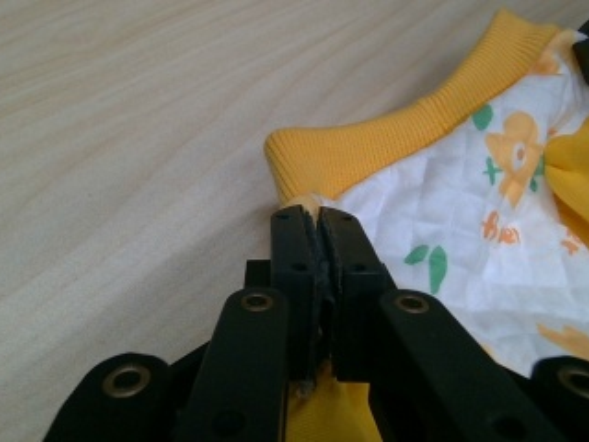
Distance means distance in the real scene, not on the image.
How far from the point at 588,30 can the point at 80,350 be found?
19.0 cm

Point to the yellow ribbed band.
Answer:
(404,129)

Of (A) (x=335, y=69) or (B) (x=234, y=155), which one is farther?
(A) (x=335, y=69)

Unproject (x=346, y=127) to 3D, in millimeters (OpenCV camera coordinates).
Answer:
(15, -26, 112)

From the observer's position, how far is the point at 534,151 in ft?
0.392

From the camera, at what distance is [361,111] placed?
0.166 meters

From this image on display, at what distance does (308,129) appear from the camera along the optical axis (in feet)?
0.357

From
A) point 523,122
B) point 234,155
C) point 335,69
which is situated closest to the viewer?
point 523,122

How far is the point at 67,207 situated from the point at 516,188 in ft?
0.458

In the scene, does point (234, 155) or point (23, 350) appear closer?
point (23, 350)

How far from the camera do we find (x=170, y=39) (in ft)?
0.530

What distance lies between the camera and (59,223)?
125 mm

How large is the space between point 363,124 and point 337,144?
0.011m

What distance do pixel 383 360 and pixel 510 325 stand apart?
5.0cm

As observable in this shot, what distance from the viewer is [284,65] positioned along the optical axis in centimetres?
16.8

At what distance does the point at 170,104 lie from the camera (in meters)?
0.150

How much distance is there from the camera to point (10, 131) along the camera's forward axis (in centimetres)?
13.4

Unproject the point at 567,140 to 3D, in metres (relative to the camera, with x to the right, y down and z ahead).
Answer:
(0.093, -0.027, 0.139)
